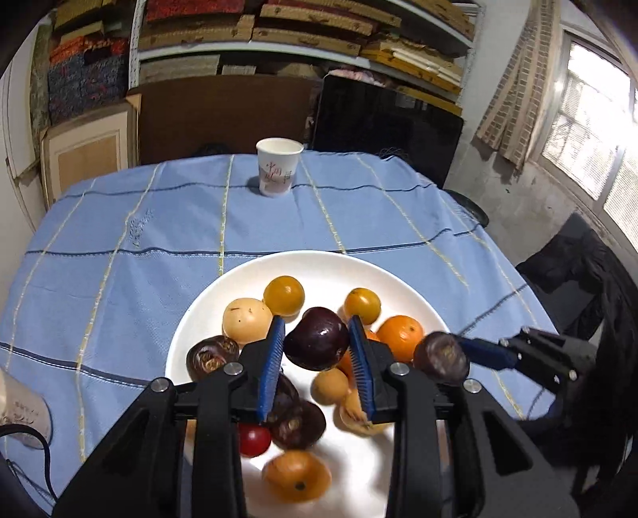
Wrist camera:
Please estimate how far the white plate at 247,279 lies from the point at 255,416.
A. 6.7 in B. 10.0 in
A
How much distance separates the camera from the white plate at 247,279?
A. 2.0 in B. 18.5 in C. 8.8 in D. 4.2 in
C
Is the point at 293,466 out past 1.9 in from the camera?
A. No B. Yes
B
In this photo, does the point at 144,167 lie less than 10 in from the point the shot was taken from?
A. Yes B. No
B
what is distance of the point at 374,352 to the camera
A. 6.2 in B. 3.5 in
B
